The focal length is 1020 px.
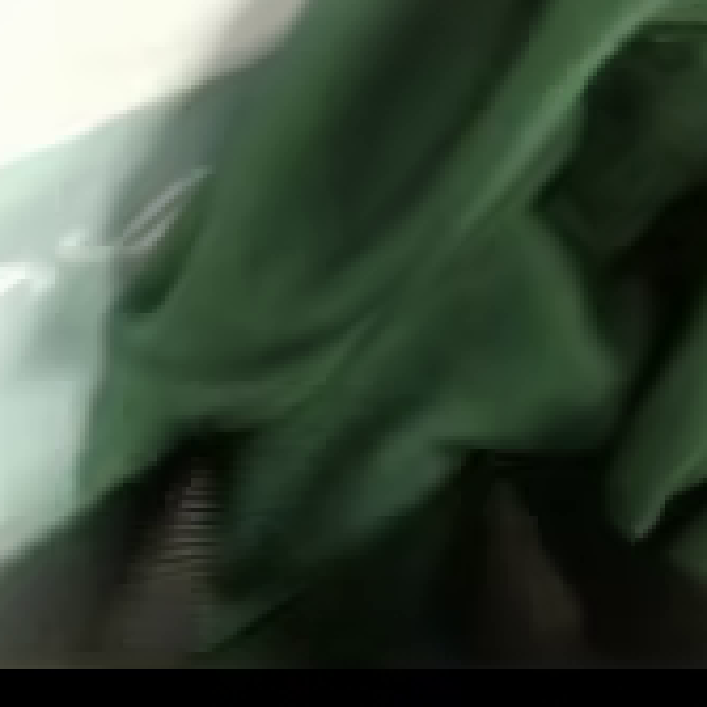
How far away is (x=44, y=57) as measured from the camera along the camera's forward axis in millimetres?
129

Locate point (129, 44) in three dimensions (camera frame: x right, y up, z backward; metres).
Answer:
(-0.030, 0.042, -0.136)

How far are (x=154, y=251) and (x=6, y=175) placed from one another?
32 millimetres

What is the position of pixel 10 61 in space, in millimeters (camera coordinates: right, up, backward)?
(-43, 36, -126)

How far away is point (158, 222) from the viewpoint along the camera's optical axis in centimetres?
16.0

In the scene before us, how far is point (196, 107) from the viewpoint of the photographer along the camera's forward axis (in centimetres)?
15.1

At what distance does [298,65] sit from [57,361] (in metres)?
0.060

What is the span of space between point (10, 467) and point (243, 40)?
7.8 cm

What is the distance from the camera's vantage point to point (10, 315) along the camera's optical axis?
0.149 metres

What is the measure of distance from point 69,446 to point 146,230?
0.136 ft

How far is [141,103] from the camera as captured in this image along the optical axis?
0.144m

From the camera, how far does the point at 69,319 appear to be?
0.158m

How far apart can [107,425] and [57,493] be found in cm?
1.5

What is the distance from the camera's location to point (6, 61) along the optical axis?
12.5 centimetres

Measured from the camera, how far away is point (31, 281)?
0.487 feet

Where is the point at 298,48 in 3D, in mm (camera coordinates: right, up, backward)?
(-9, 48, -157)

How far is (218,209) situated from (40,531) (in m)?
0.066

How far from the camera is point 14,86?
12.8 cm
